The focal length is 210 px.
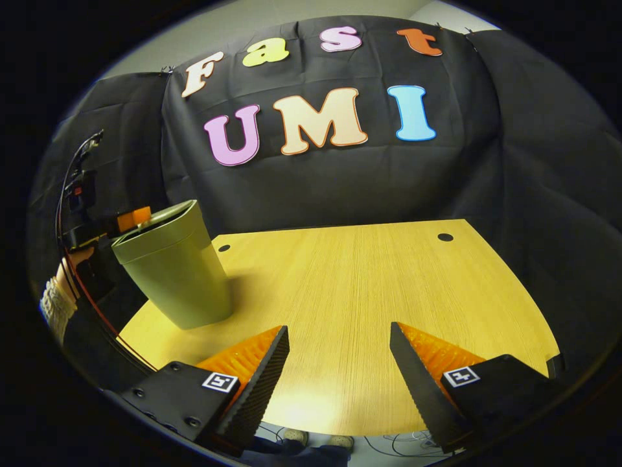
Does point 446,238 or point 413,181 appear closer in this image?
point 446,238

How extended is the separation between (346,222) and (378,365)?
0.689 metres

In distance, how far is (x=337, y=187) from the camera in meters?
0.842

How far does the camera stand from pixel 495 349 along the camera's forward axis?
0.691ft

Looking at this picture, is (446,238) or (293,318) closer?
(293,318)

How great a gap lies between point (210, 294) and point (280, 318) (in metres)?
0.166

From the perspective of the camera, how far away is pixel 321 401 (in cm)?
22.4

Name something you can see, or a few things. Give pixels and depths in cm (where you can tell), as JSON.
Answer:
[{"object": "pale green bin", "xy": [173, 272], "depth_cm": 34.8}, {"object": "knitted sleeve", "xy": [56, 305]}, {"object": "red cable", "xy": [102, 316]}, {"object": "wooden table", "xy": [369, 292], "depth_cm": 45.0}]

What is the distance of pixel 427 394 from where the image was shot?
0.057 meters

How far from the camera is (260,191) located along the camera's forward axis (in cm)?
91.9

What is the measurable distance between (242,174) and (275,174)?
6.26 inches

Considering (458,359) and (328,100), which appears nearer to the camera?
(458,359)

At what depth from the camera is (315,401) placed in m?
0.225

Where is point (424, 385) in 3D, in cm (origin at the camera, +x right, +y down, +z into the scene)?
(5.2, 8.0, 6.4)

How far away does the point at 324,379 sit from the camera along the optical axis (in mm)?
266

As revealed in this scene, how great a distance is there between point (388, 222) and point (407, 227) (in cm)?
13.5

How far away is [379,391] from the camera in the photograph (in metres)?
0.223

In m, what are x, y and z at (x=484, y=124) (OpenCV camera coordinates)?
(0.714, -0.570, 0.564)
